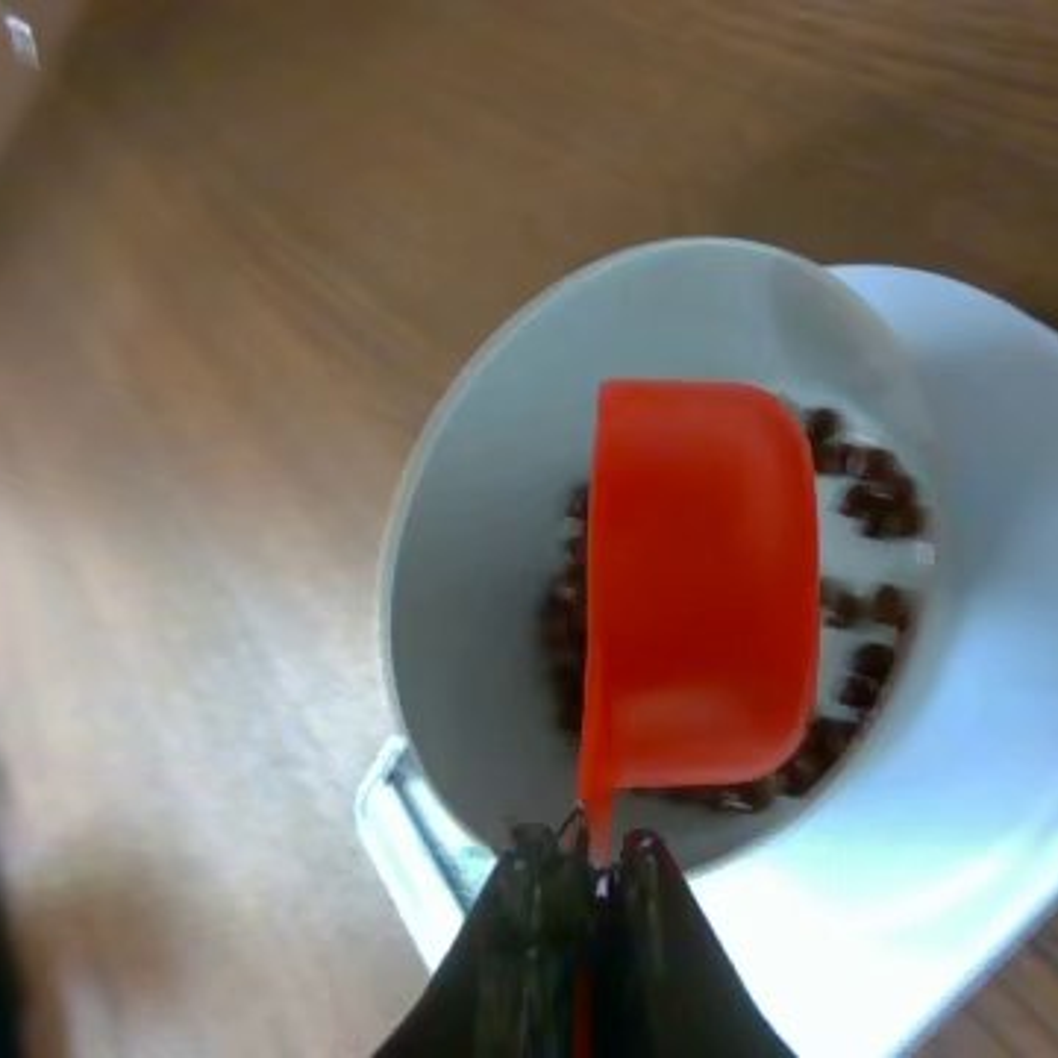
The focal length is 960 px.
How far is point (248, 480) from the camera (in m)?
0.415
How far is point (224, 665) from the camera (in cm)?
38.8
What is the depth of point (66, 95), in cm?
71.6
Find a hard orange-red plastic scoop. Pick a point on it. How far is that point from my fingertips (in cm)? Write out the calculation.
Where the fingertips would meet: at (601, 877), depth ≈ 9.5 cm
Hard orange-red plastic scoop: at (706, 518), depth ≈ 10.8 cm
Ahead = object depth - fingertip depth = 10.8 - 9.5 = 1.3 cm
Right of the fingertips ≈ 1.2 cm
Down from the fingertips ≈ -3.6 cm
Straight-line distance = sqrt(ahead^2 + right^2 + down^2) = sqrt(1.3^2 + 1.2^2 + (-3.6)^2) = 4.0 cm
